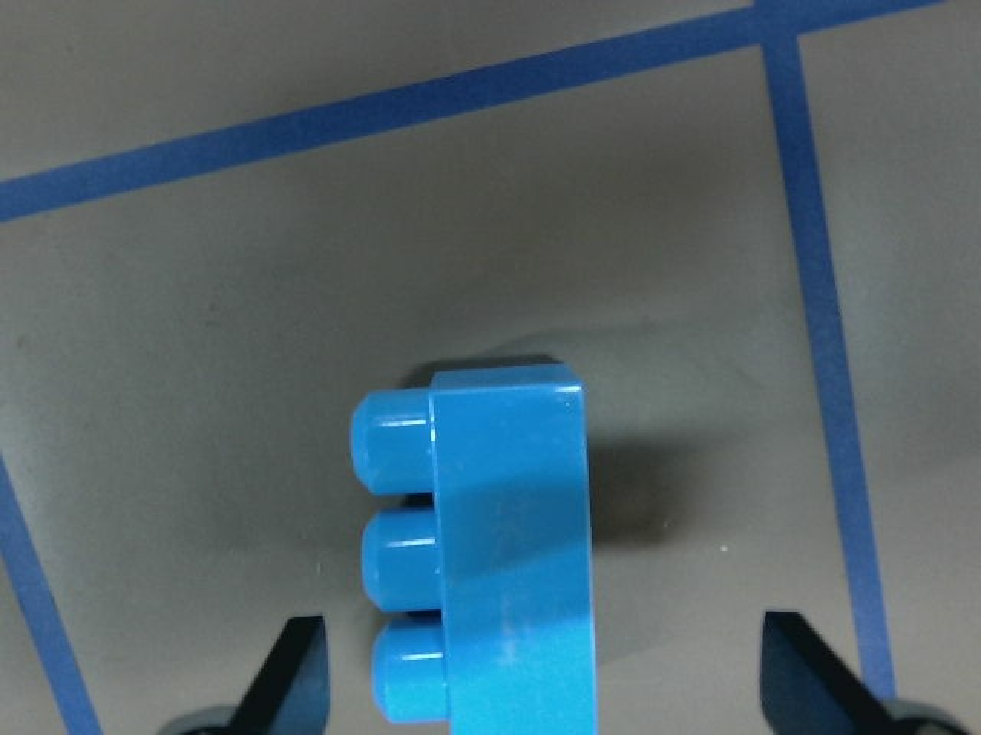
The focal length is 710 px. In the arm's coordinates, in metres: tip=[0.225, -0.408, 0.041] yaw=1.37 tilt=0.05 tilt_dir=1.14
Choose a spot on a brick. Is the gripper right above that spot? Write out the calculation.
Brick: at (491, 550)
Where the gripper would land: (540, 588)
Error right in the picture ≈ -0.012 m
Error up in the picture ≈ 0.011 m
Picture right, in the arm's axes = (cos(yaw), sin(yaw)) = (cos(1.37), sin(1.37)) = (0.199, 0.980)
Picture up, in the arm's axes = (-sin(yaw), cos(yaw)) = (-0.980, 0.199)
Move = error right × picture right + error up × picture up = -0.012 × (0.199, 0.980) + 0.011 × (-0.980, 0.199) = (-0.013, -0.010) m
New position = tip + move = (0.225, -0.408) + (-0.013, -0.010) = (0.212, -0.418) m
Distance to move = √((-0.013)² + (-0.010)²) = 0.016 m
Lined up (within 0.02 m)? 0.016 < 0.02, so yes
